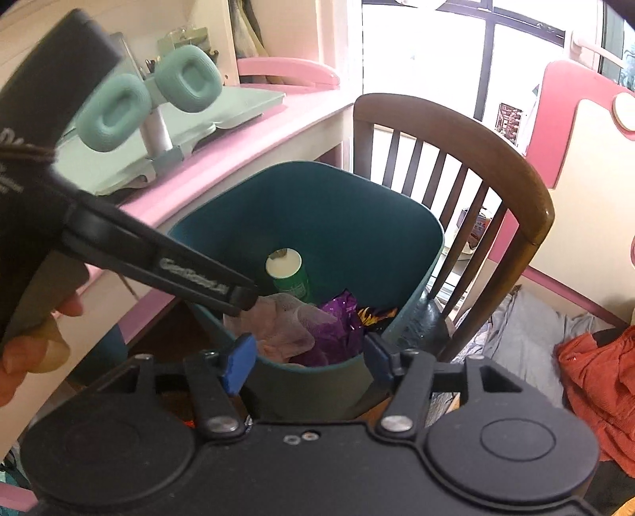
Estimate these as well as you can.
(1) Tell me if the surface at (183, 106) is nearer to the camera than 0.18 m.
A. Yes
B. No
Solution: B
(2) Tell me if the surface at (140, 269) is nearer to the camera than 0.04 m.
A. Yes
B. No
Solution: B
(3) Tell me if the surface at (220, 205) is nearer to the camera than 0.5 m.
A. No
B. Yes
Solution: B
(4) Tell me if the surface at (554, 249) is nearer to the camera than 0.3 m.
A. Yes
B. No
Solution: B
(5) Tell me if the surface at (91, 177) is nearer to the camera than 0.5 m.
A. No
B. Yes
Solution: B
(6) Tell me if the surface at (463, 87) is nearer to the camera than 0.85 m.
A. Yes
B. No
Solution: B
